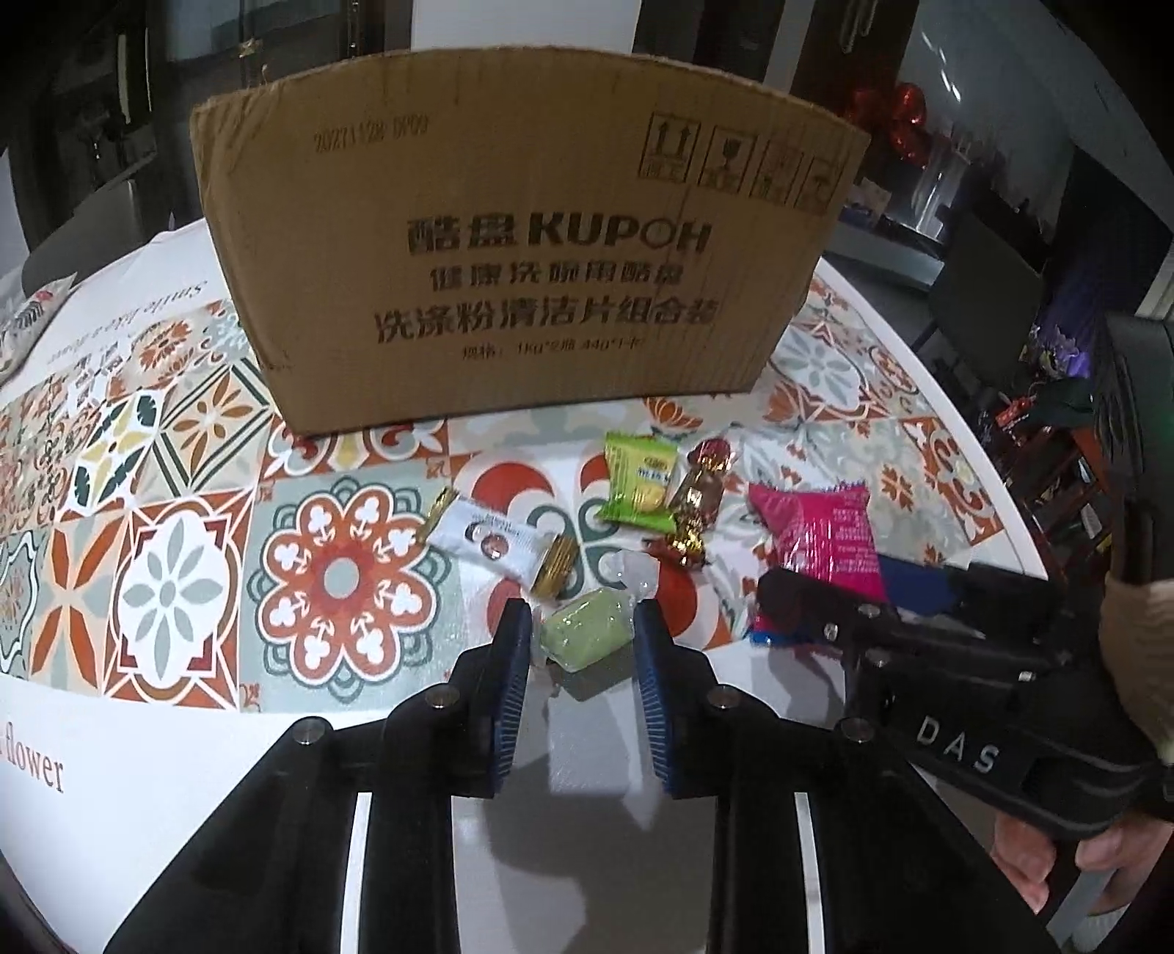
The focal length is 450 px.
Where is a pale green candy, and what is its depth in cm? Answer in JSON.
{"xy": [593, 624], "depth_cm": 13.0}
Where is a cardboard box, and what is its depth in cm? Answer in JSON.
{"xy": [438, 233], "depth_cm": 11.7}
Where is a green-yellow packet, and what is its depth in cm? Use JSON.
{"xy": [642, 465], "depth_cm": 18.0}
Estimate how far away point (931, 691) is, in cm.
6.2
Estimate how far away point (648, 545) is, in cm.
16.7
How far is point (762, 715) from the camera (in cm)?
6.8
